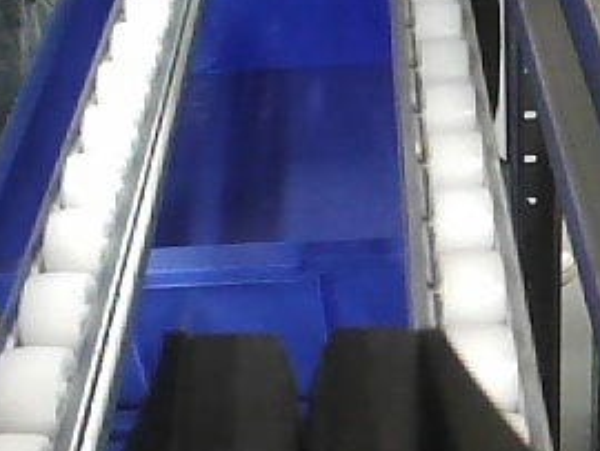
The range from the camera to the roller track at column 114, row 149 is 45.4 centimeters.
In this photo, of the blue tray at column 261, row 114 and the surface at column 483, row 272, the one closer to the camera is the surface at column 483, row 272.
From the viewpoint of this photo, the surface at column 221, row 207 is 97.9 centimeters away.
